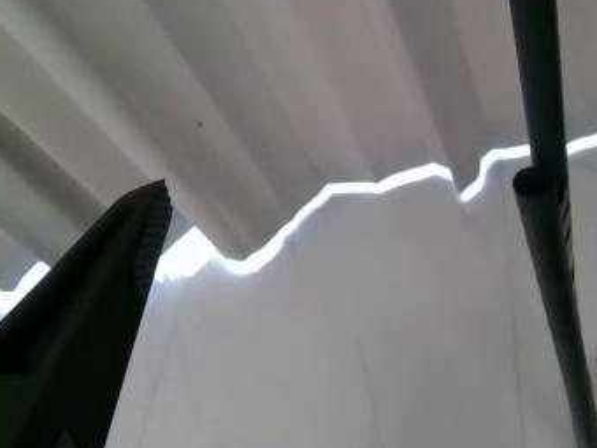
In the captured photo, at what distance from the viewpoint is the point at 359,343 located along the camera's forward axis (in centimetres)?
115.4

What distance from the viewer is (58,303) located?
159mm

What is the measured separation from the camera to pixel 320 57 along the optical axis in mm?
1109

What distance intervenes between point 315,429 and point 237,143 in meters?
0.608

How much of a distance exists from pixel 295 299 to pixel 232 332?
160mm

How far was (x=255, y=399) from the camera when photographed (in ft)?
3.858

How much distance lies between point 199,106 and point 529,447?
86.4 cm

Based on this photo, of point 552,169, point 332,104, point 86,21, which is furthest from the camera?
point 332,104

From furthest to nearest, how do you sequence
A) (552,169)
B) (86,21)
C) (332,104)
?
(332,104)
(86,21)
(552,169)

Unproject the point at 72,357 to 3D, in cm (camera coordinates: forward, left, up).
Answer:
(14.5, 5.5, -3.3)

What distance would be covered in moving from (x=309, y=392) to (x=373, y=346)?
0.154m

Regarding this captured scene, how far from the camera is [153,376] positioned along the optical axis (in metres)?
1.316

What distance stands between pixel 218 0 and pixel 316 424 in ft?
2.601

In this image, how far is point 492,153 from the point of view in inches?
49.75

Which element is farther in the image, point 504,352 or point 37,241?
point 37,241

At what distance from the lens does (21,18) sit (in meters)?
0.896

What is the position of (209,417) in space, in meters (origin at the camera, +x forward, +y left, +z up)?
(1.199, 0.180, -0.398)

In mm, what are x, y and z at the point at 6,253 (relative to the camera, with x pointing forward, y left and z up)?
(1432, 702, -72)

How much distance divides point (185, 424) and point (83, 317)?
3.750 feet

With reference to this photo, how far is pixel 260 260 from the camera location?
1377mm

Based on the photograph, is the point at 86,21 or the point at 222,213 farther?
the point at 222,213

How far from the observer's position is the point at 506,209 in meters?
1.180
